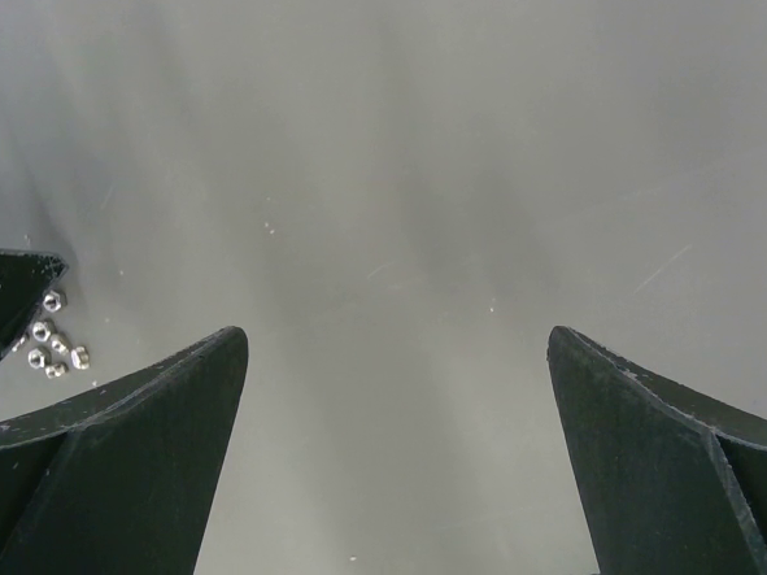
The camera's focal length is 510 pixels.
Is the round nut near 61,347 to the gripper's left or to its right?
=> left
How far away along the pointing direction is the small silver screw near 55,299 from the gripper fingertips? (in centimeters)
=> approx. 12 centimeters
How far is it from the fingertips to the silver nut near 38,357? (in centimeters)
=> approx. 32 centimeters
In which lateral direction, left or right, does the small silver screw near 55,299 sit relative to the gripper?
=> left
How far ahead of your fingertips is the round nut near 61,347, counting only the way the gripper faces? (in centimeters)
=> approx. 10 centimeters
